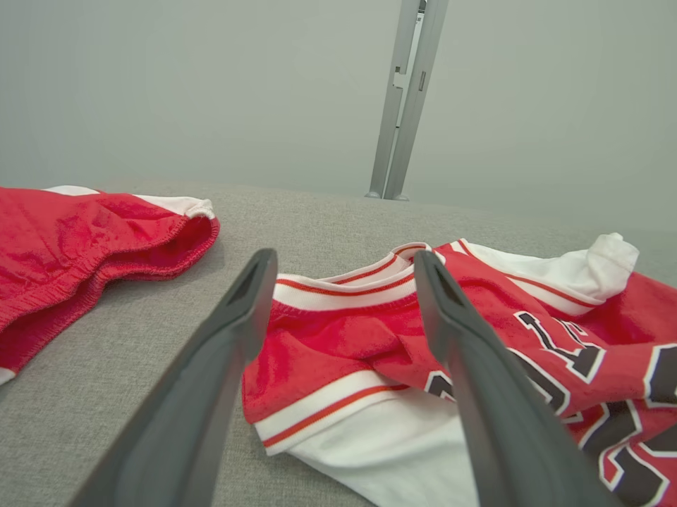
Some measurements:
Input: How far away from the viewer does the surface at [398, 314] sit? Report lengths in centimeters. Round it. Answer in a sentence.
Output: From the lens, the surface at [398, 314] is about 21 centimeters away.
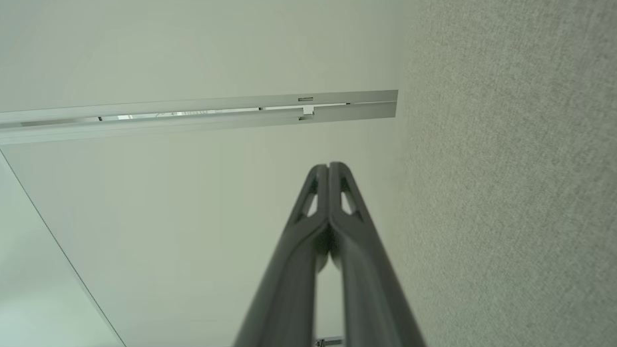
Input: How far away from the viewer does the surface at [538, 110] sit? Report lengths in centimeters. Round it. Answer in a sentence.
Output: From the lens, the surface at [538, 110] is about 17 centimeters away.
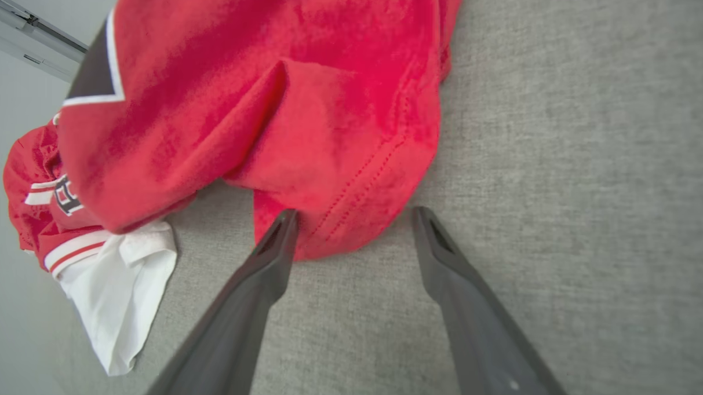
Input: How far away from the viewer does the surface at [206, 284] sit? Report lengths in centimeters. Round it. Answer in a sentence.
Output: From the lens, the surface at [206, 284] is about 17 centimeters away.
